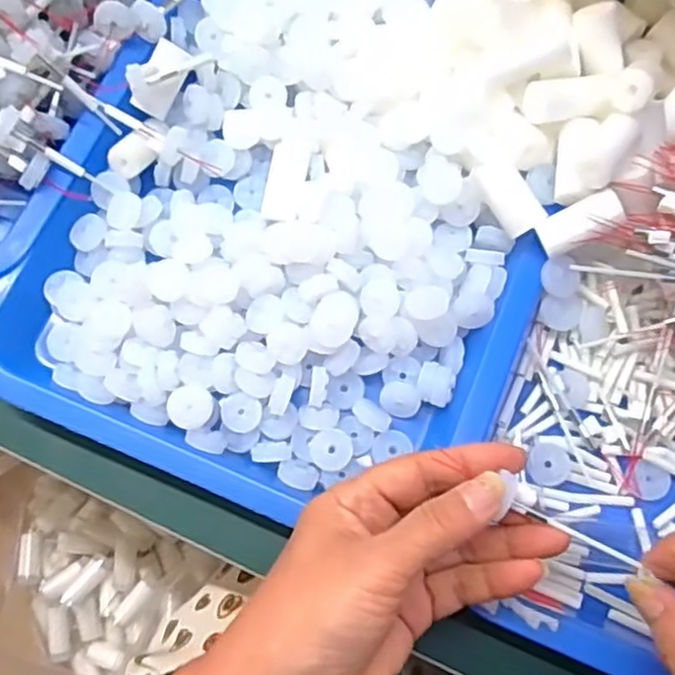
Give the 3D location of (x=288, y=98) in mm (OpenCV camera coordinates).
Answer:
(-28, -134, 384)

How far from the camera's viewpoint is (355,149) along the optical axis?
37.4cm

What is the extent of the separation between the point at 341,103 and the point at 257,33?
6.1cm

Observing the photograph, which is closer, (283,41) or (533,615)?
(533,615)

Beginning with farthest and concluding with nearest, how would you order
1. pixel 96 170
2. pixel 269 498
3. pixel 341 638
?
pixel 96 170, pixel 269 498, pixel 341 638

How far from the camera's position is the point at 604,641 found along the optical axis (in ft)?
0.991

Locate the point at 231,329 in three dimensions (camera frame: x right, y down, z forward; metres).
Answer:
(-0.054, -0.004, 0.346)

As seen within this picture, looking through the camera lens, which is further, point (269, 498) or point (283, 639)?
point (269, 498)

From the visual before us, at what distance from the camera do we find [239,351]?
13.60 inches

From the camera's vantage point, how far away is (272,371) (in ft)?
1.144

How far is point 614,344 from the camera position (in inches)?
14.00

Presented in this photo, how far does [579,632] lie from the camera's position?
302 mm

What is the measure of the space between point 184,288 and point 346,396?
0.100 meters

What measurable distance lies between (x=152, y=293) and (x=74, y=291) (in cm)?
4.4

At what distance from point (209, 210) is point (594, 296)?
21.1 centimetres

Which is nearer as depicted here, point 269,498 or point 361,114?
point 269,498

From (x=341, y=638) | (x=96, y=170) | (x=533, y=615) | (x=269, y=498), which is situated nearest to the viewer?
(x=341, y=638)

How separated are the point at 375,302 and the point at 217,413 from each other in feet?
0.325

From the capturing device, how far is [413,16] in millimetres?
383

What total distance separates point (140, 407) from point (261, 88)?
0.611ft

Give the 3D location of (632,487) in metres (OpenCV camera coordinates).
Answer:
(0.148, 0.075, 0.341)

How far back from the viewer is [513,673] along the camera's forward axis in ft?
1.096

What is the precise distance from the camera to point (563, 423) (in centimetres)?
34.5
